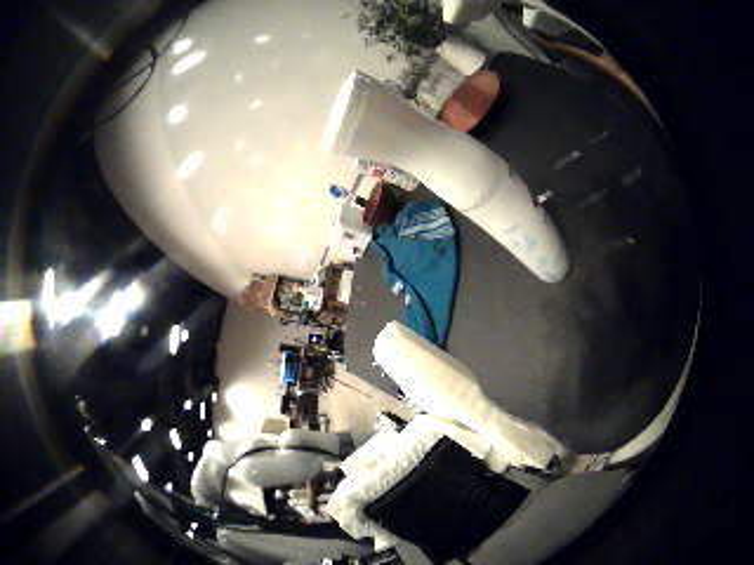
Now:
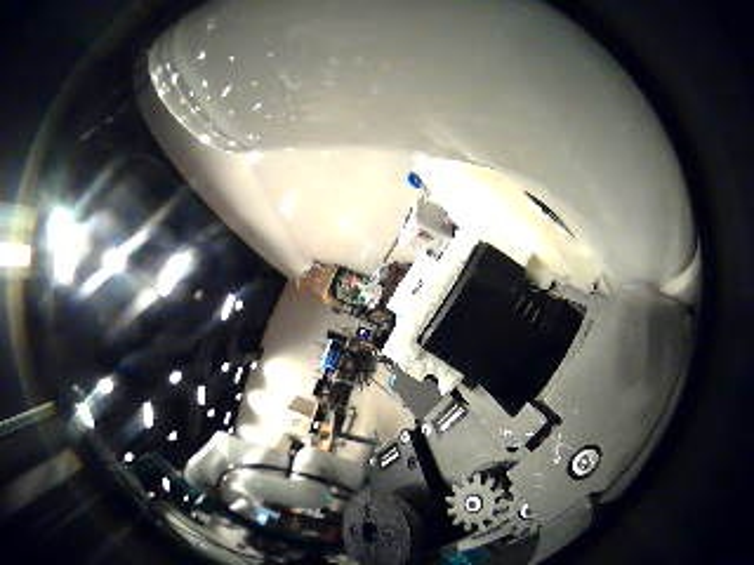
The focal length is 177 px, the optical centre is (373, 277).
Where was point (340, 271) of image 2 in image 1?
[281, 281]
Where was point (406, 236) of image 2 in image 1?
[334, 238]
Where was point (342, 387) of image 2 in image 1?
[308, 397]
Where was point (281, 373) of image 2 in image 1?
[243, 398]
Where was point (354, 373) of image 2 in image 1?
[316, 379]
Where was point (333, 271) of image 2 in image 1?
[274, 282]
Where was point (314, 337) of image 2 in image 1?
[267, 355]
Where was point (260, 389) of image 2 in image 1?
[228, 421]
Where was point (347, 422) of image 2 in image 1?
[322, 429]
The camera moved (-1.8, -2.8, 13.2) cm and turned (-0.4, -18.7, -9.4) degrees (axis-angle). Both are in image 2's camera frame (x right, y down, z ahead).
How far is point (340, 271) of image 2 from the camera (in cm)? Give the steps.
Match in image 1: (281, 281)
Lens distortion: small
Corrected for the turn = (281, 281) rotated by (0.4, 18.7, 9.4) degrees = (346, 270)
Shift in x = 346 - 340 = 6 px, too small to triangulate
Depth ≈ 256.7 cm
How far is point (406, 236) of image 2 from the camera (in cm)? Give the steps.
Match in image 1: (334, 238)
Lens distortion: small
Corrected for the turn = (334, 238) rotated by (0.4, 18.7, 9.4) degrees = (399, 236)
Shift in x = 399 - 406 = -7 px, too small to triangulate
Depth ≈ 71.8 cm
